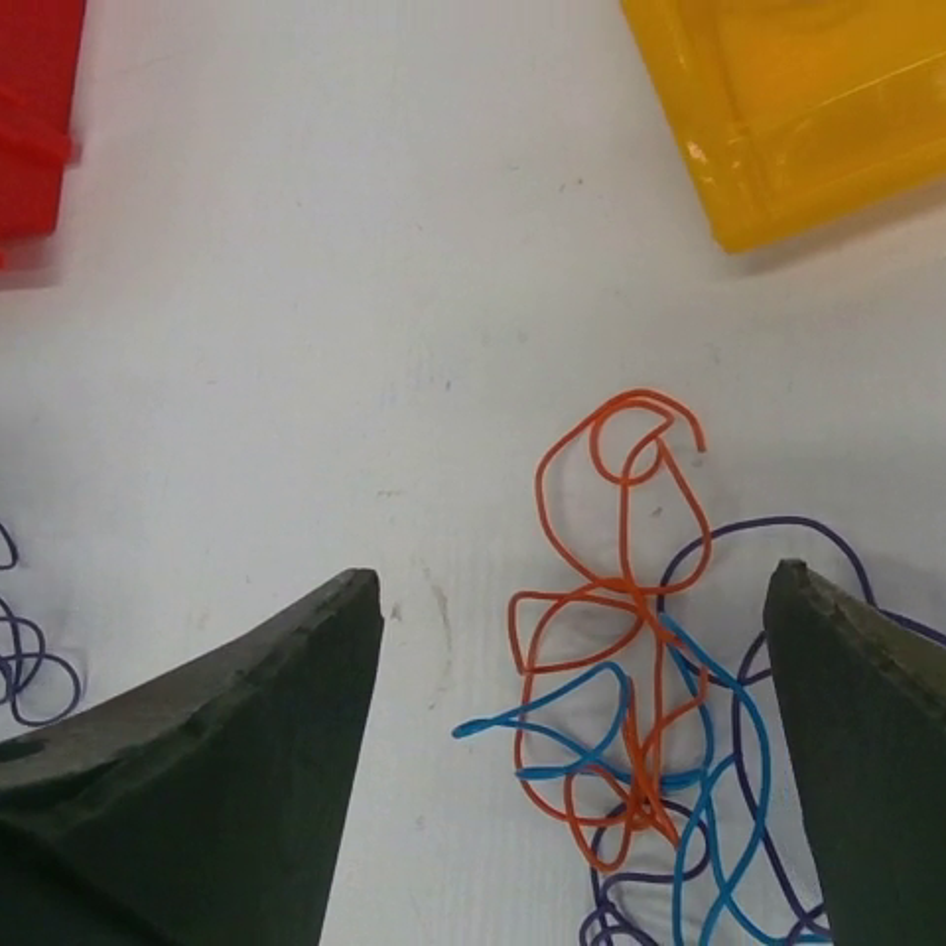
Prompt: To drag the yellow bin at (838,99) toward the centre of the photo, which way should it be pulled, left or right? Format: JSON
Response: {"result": "left"}

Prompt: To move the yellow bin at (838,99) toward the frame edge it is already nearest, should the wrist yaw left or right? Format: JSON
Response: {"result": "left"}

